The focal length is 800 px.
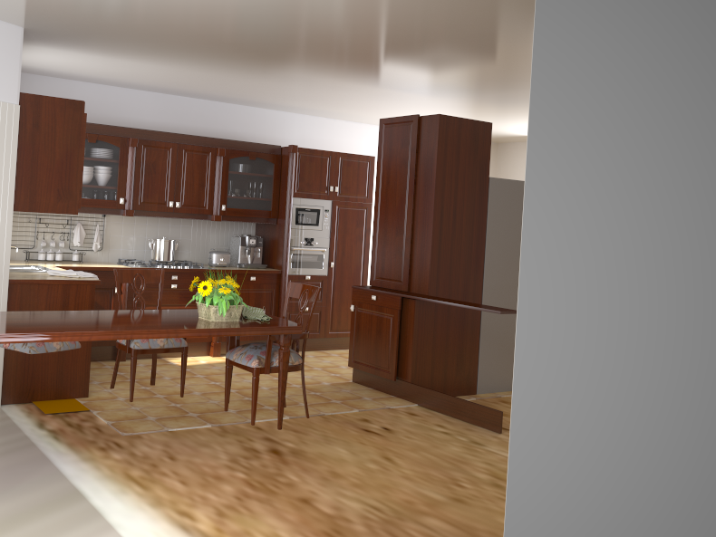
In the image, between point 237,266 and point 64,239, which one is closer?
point 64,239

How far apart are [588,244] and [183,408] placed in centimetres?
422

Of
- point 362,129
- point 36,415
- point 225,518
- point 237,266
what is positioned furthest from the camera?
point 362,129

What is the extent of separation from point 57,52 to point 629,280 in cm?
517

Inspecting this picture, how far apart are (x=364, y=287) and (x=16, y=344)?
2891 mm

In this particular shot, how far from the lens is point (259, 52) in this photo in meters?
5.41

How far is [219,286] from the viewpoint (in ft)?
14.1

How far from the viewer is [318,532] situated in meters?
3.49

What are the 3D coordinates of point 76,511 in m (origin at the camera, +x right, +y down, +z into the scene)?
(-1.22, 1.05, 3.53)

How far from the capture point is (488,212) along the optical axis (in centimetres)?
646

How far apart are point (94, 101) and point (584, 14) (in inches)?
250

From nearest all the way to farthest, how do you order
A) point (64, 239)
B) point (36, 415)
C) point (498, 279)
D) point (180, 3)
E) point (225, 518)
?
1. point (225, 518)
2. point (180, 3)
3. point (36, 415)
4. point (498, 279)
5. point (64, 239)

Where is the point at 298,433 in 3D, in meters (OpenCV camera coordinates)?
(-0.37, 1.02, 5.04)

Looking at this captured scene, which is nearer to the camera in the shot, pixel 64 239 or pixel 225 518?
pixel 225 518

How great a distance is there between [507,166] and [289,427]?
589 cm

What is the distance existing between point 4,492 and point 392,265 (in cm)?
352

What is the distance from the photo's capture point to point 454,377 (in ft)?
20.9

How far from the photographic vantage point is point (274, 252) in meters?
7.93

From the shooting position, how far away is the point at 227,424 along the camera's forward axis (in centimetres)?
512

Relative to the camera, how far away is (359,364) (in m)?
6.54

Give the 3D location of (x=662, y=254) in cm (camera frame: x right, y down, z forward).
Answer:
(68, -3, 181)

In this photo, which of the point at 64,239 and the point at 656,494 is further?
the point at 64,239

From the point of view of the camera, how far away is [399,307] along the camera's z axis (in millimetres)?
6137
